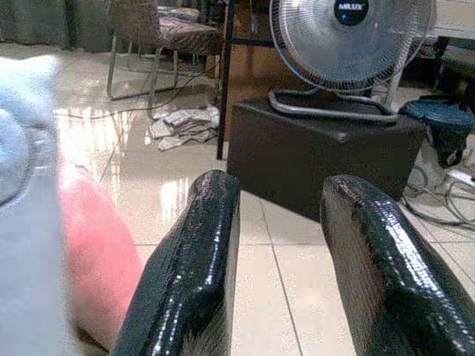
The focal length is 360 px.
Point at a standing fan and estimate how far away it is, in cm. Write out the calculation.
Position in the image: (350, 17)
Endpoints: (272, 36), (424, 38)
Apparent size = √((424 - 272)² + (38 - 36)²) = 152 px
Physical size ≈ 43.1 cm
Distance = focal length · physical size / apparent size = 360 · 43.1 / 152 = 102.1 cm
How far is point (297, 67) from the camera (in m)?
1.08
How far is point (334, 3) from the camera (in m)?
1.00
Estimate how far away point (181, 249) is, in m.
0.06
